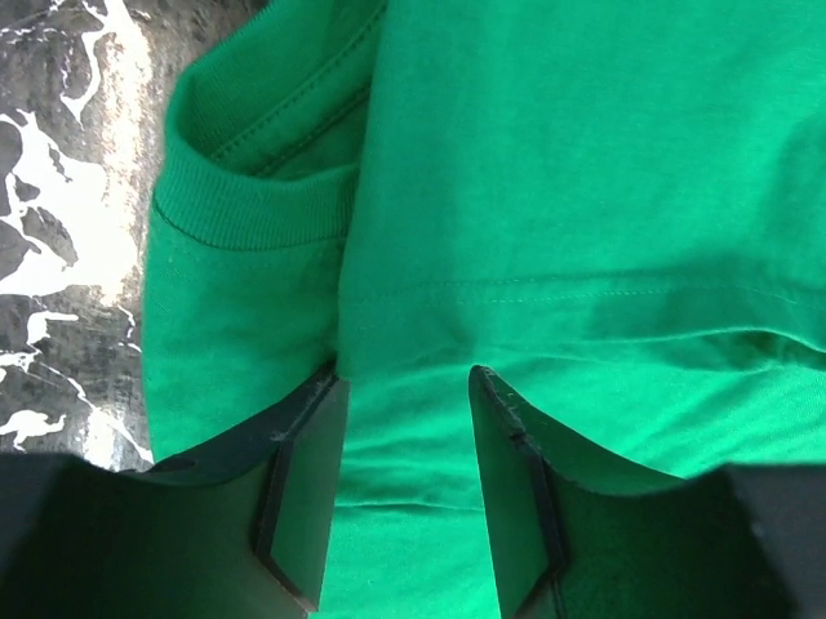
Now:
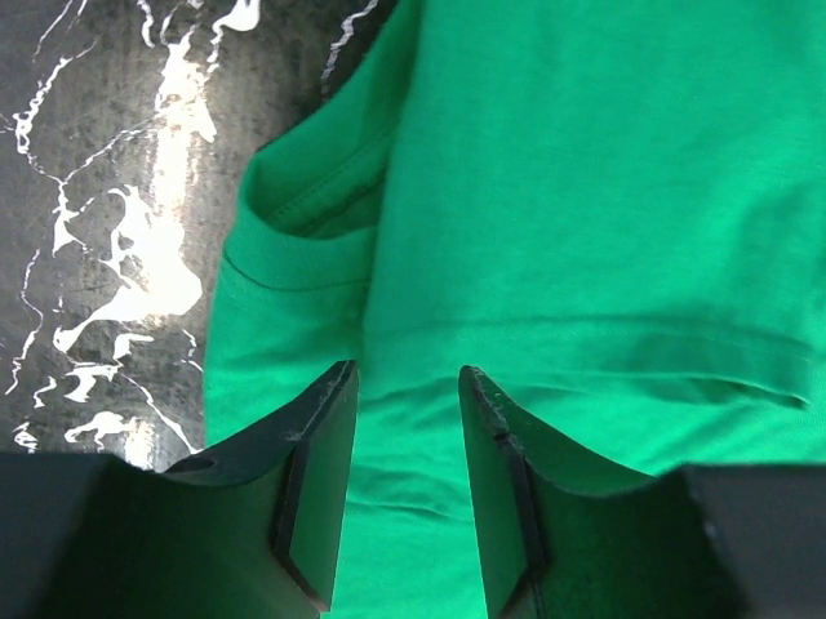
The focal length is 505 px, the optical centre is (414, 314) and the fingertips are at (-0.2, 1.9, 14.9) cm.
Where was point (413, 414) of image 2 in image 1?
[400, 395]
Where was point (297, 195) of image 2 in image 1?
[248, 124]
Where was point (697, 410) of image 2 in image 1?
[714, 377]
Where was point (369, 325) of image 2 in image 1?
[347, 292]
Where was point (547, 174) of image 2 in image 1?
[564, 94]
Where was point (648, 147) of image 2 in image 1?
[684, 61]
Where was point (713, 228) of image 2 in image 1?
[749, 165]
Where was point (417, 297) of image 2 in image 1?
[410, 256]
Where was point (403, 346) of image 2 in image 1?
[390, 314]
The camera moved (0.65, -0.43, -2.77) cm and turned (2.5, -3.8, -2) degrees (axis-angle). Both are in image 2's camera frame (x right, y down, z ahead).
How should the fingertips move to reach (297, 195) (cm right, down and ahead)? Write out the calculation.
Same point in image 1: (248, 124)
Lens distortion: small
Without the rotation = (248, 124) rotated by (-2.5, 3.8, 2) degrees = (293, 147)
Disparity in y = 147 - 195 = -48 px
Pixels from centre = 147 - 314 = -167 px
Depth = (focal length * move down - pixels from centre * move ahead) / disparity = (505 * (-0.43) - (-167) * (-2.77)) / (-48) = (-217.15 - 462.59) / (-48) = -679.74 / (-48) = 14.2 cm
Right of the camera = (x - centre x) * depth / focal length = (297 - 414) * 14.2 / 505 = -3.3 cm
Down from the camera = (y - centre y) * depth / focal length = (195 - 314) * 14.2 / 505 = -3.3 cm
From the fingertips = (right, down, depth) - fingertips = (-3.3, -3.3, 14.2) - (-0.2, 1.9, 14.9) = (-3.1, -5.2, -0.7) cm
Would the fingertips close on that exact spot? no
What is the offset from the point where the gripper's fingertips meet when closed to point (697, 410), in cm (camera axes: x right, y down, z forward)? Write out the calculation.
Same point in image 1: (714, 377)
Lens distortion: small
Without the rotation = (714, 377) rotated by (-2.5, 3.8, 2) degrees = (761, 414)
Disparity in x = 761 - 697 = 64 px
Pixels from centre = 761 - 414 = 347 px
Depth = (focal length * move right - pixels from centre * move ahead) / disparity = (505 * 0.65 - 347 * (-2.77)) / 64 = (328.25 - (-961.19)) / 64 = 1289.44 / 64 = 20.1 cm
Right of the camera = (x - centre x) * depth / focal length = (697 - 414) * 20.1 / 505 = 11.3 cm
Down from the camera = (y - centre y) * depth / focal length = (410 - 314) * 20.1 / 505 = 3.8 cm
From the fingertips = (right, down, depth) - fingertips = (11.3, 3.8, 20.1) - (-0.2, 1.9, 14.9) = (11.5, 1.9, 5.2) cm
Would the fingertips close on that exact spot? no
